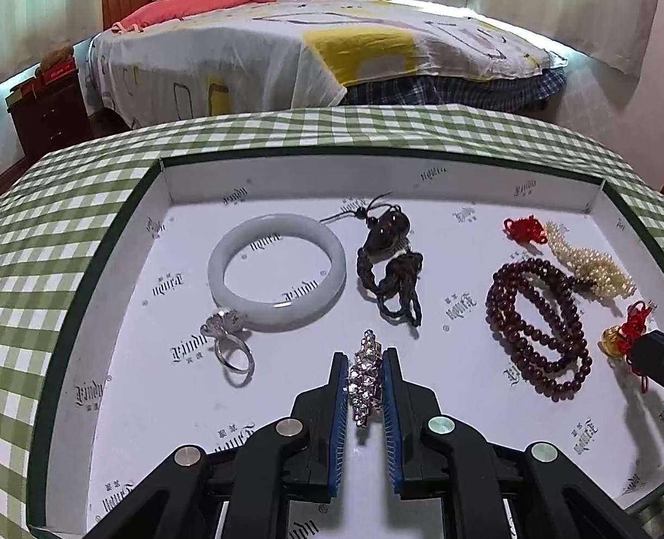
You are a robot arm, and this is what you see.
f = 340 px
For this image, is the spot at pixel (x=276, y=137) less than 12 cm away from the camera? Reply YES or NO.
NO
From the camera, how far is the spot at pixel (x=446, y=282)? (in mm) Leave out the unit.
164
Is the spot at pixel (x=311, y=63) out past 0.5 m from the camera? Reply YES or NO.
NO
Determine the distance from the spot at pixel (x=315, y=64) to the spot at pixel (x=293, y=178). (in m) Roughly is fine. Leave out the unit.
0.25
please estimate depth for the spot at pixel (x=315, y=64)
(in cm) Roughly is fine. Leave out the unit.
36
